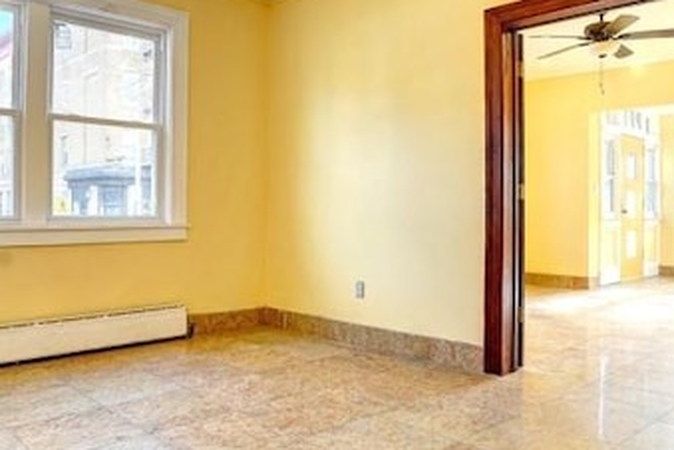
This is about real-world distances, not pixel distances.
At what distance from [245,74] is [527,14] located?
7.72ft

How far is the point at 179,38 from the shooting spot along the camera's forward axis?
4483 millimetres

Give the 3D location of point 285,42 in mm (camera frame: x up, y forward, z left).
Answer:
(1530, 4997, 449)

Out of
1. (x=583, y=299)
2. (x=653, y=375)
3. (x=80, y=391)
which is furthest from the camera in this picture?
(x=583, y=299)

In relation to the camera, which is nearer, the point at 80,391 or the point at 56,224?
the point at 80,391

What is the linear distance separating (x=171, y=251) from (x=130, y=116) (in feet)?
3.48

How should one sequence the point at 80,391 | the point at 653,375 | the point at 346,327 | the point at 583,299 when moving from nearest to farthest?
the point at 80,391 → the point at 653,375 → the point at 346,327 → the point at 583,299

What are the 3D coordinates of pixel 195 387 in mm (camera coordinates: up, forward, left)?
(-904, 3293, 797)

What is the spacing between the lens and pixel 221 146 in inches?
190

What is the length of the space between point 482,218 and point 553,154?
4789 mm

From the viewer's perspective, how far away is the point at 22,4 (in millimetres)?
3686

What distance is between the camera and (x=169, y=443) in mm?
2490

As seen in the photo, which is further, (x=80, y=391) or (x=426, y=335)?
(x=426, y=335)

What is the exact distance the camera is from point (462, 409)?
3.07 m

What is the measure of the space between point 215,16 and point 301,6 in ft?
2.30

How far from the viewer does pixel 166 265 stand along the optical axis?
4451 mm

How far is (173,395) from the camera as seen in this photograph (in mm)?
3137

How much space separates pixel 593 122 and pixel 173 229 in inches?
225

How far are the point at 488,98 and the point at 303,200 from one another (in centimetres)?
175

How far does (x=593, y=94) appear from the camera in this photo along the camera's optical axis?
7737 millimetres

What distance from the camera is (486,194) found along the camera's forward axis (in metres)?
3.74

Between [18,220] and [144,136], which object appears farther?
[144,136]

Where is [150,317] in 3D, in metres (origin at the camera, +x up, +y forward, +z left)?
(-0.67, 4.25, 1.37)
